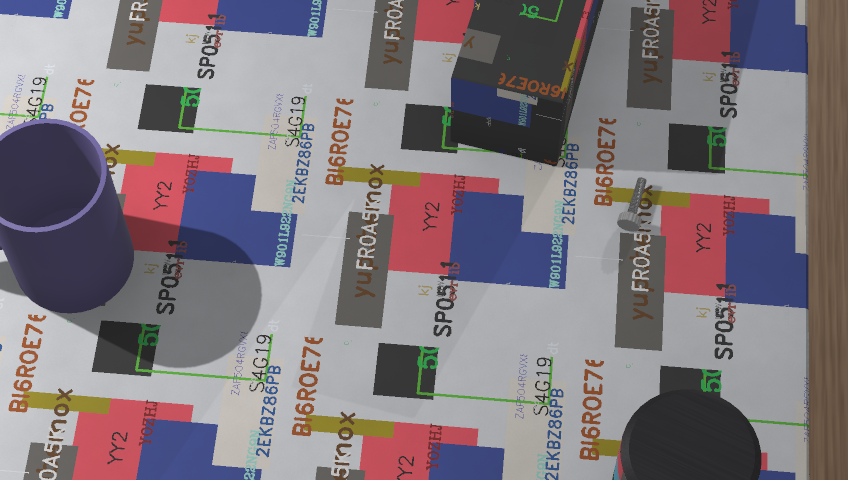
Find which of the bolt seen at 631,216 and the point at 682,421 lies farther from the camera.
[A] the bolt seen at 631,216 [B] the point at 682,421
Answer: A
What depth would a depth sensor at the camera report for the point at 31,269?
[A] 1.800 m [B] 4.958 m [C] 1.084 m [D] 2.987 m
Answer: C
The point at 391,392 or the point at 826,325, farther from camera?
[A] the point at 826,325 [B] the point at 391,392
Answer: A
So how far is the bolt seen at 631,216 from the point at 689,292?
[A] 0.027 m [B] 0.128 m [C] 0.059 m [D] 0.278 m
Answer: C
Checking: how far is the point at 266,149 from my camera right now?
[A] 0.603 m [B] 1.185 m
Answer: B
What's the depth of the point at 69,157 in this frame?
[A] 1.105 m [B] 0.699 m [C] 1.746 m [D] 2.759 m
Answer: A
